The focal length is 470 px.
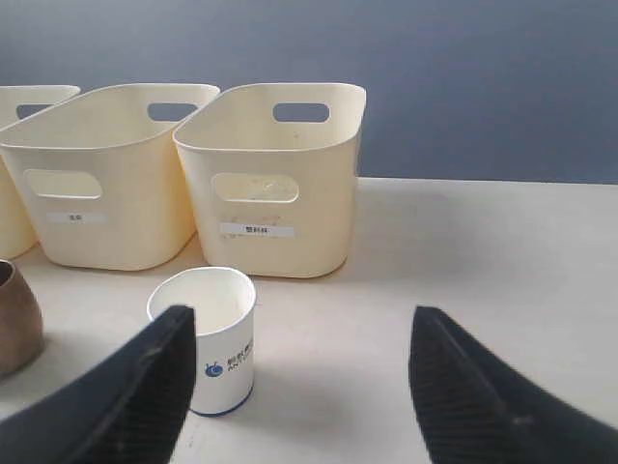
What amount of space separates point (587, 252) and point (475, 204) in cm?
14.1

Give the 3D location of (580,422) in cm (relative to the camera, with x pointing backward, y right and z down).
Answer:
(-7.1, 4.0, 3.1)

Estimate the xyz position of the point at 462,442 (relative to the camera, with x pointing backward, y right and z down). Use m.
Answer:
(-0.089, 0.028, 0.042)

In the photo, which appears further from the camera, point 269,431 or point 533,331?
point 533,331

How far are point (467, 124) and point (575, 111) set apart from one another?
0.18m

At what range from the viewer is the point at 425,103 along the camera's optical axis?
89.5 centimetres

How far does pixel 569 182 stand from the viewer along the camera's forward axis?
932mm

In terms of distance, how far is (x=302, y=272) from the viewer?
46.6 cm

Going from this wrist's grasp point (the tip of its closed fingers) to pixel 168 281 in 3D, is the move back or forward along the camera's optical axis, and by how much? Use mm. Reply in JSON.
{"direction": "forward", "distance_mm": 224}

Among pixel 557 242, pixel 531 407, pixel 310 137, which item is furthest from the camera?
pixel 310 137

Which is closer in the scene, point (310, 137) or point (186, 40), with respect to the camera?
point (310, 137)

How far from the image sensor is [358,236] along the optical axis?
0.54 m

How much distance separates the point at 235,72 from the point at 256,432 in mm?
760

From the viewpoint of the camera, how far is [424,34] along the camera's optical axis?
82.9 cm

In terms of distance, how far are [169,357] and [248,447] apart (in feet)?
0.83

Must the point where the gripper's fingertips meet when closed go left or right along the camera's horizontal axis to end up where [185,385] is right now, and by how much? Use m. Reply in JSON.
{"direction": "left", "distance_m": 0.027}

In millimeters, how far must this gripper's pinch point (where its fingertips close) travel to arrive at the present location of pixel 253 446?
235

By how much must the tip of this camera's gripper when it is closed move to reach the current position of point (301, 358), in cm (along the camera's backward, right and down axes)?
(-26.4, -0.4, 8.6)

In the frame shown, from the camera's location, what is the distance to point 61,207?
465mm

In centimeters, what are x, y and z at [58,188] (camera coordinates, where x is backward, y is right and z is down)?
(-49.2, -25.5, -2.5)

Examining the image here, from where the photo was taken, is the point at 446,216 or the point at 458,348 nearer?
the point at 458,348

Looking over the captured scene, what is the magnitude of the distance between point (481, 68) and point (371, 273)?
1.758 feet

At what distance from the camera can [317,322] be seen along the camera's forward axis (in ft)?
1.38

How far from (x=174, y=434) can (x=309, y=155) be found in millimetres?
311

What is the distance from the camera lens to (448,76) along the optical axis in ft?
2.83

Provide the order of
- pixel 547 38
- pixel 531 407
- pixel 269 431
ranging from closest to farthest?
pixel 531 407 → pixel 269 431 → pixel 547 38

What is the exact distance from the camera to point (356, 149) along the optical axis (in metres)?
0.45
